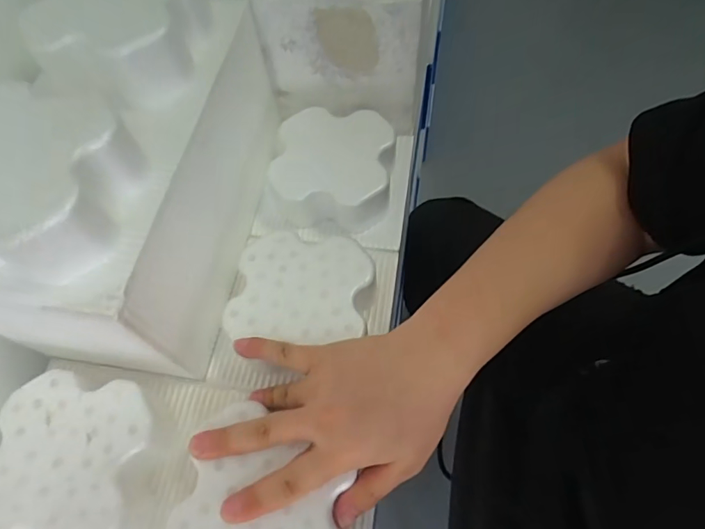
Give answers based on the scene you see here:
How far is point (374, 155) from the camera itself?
446 mm

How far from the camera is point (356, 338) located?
351 mm

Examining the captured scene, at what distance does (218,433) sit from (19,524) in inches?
5.47

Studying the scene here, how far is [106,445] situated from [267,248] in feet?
0.621

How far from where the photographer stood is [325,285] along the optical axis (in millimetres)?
383

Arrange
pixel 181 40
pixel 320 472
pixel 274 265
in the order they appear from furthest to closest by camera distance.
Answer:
pixel 274 265 > pixel 181 40 > pixel 320 472

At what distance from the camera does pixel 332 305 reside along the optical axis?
1.224 ft

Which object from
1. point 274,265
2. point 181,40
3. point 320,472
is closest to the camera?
point 320,472

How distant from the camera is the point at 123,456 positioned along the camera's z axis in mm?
326

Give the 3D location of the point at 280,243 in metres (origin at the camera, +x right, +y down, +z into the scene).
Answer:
(-0.063, -0.018, 0.404)

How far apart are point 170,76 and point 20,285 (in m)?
0.176

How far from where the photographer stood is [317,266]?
391 mm

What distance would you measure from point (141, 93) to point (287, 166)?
0.460 feet

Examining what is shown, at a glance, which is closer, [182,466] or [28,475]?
[28,475]

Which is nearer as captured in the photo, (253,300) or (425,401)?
(425,401)

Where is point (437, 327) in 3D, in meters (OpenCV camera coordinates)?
(0.060, 0.045, 0.329)

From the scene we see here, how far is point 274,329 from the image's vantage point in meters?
0.365

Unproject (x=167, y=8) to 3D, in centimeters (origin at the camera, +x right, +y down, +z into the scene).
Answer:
(-13.1, -18.2, 32.9)

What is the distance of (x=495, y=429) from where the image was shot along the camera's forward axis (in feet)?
1.779

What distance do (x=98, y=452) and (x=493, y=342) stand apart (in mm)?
293

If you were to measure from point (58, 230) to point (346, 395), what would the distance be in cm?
19.7

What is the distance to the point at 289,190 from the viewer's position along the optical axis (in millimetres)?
433
